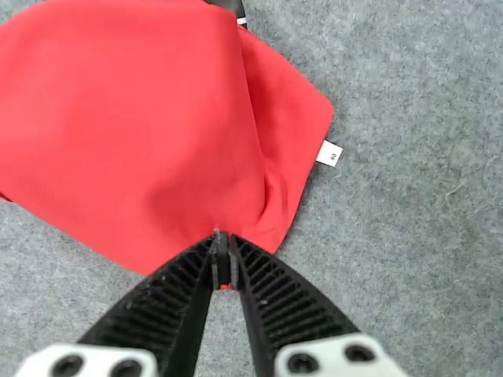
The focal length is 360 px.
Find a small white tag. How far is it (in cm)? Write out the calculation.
Position in the image: (328, 155)
Edge pixels: (325, 163), (333, 144)
Apparent span = √((333 − 325)² + (163 − 144)²) = 21 px
Actual span ≈ 1.4 cm
Depth = focal length × actual span / apparent span = 360 × 1.4 / 21 = 24.0 cm
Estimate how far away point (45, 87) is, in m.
0.179
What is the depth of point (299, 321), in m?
0.087
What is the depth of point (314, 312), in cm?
9.0
